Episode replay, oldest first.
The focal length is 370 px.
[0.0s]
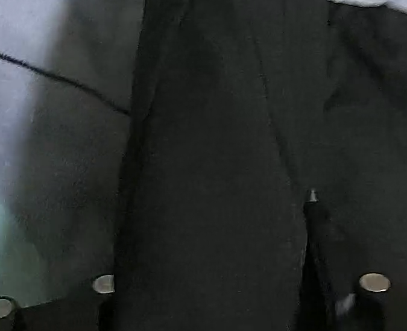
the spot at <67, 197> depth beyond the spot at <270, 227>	3.9 cm
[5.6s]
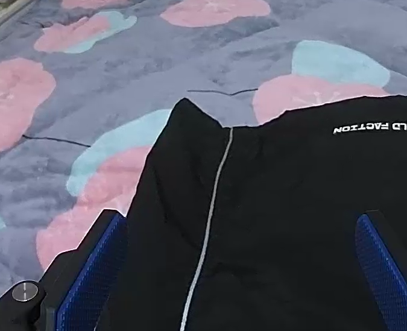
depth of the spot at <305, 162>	31.7 cm
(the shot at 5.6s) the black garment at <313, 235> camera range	26.6 cm
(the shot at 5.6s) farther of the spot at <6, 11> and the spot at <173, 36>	the spot at <6, 11>
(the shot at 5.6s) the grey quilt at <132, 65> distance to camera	64.7 cm
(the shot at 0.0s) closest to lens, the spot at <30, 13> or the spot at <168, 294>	the spot at <168, 294>
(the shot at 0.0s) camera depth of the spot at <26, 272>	11.1 cm
